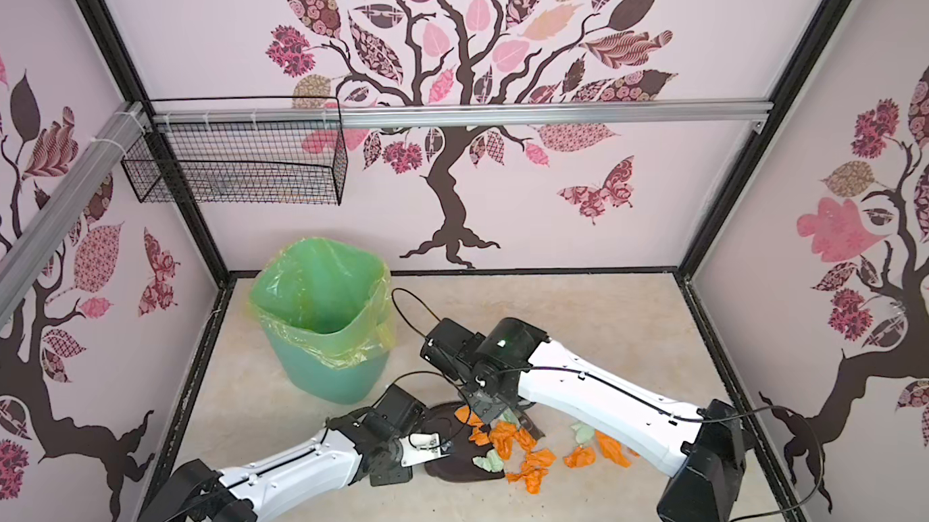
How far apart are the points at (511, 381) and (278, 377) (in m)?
0.65
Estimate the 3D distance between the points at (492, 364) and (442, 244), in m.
0.71
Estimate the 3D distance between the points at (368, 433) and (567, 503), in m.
0.44
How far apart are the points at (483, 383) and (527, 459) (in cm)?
41.1
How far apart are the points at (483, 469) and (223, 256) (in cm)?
81.7
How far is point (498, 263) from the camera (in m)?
1.25
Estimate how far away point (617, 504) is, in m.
0.88
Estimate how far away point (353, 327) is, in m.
0.80
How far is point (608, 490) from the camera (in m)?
0.89
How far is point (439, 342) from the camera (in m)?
0.62
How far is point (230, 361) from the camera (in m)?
1.07
